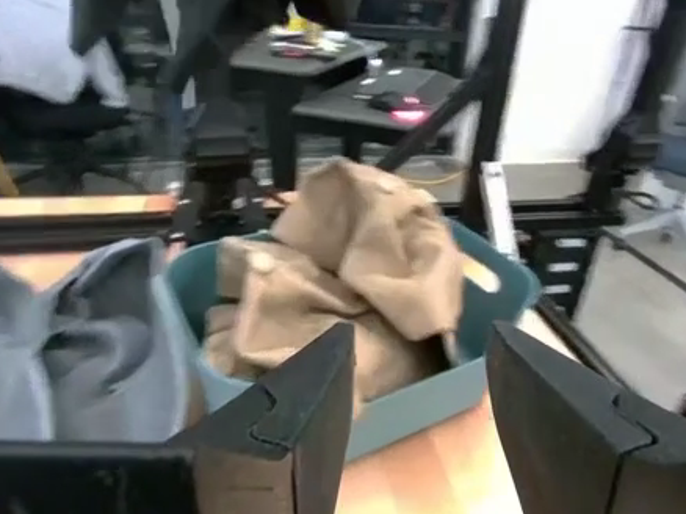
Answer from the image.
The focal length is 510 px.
distance from fingertips to the bin at pixel <386, 416>? Answer: 0.280 m away.
